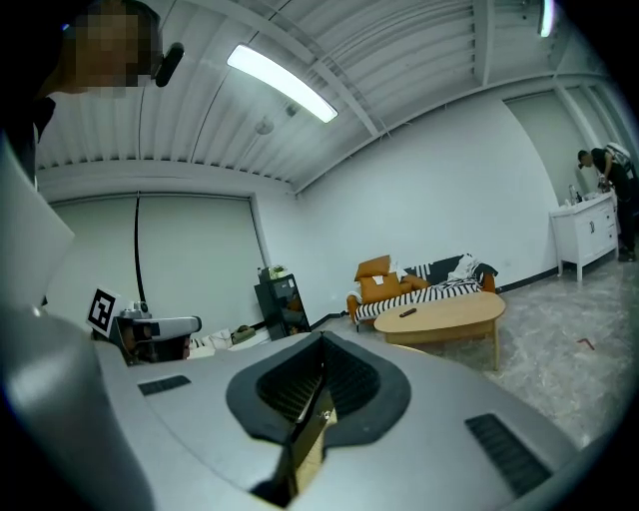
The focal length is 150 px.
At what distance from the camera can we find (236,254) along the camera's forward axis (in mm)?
2056

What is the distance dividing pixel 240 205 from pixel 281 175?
3.132ft

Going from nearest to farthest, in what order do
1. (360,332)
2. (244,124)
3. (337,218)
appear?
(244,124) < (360,332) < (337,218)

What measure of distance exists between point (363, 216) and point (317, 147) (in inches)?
53.83

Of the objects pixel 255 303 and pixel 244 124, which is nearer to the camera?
pixel 244 124

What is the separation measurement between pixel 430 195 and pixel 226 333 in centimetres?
323.7

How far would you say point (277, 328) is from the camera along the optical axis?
167.9 cm

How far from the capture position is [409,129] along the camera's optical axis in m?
1.680

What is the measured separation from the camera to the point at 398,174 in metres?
1.933

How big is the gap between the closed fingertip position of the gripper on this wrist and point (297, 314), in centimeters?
183.6

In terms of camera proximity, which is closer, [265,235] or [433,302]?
[433,302]

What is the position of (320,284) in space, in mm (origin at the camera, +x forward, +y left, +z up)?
(2926, 19, -575)

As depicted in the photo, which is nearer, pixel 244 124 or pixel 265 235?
pixel 244 124

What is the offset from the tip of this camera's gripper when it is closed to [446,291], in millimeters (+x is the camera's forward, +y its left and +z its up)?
(1204, -1330, -331)

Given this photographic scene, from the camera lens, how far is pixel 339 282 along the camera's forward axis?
2.786 metres

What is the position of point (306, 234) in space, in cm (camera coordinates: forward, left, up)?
(300.5, 32.1, 43.7)

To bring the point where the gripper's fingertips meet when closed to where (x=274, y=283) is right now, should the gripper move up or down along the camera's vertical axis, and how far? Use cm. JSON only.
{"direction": "down", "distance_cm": 27.1}

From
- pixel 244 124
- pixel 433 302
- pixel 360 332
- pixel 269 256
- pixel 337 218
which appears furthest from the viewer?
pixel 337 218

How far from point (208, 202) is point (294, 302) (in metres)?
1.949

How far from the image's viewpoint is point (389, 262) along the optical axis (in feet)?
6.867

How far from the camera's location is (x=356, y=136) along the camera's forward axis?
2019 mm

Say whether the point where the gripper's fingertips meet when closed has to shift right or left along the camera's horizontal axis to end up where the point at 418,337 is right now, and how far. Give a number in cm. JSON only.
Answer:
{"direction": "right", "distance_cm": 67.4}

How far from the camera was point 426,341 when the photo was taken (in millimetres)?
824

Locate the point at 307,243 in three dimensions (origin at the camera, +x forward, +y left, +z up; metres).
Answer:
(2.955, 0.295, 0.251)

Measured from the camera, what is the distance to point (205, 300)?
1.584 metres

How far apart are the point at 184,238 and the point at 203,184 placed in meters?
0.784

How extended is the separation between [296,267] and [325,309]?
103.3cm
